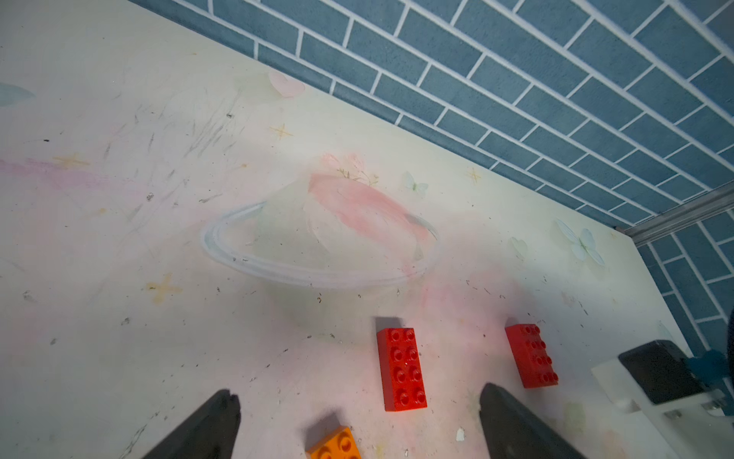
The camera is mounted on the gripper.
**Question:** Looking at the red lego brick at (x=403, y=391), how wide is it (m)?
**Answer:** About 0.036 m.

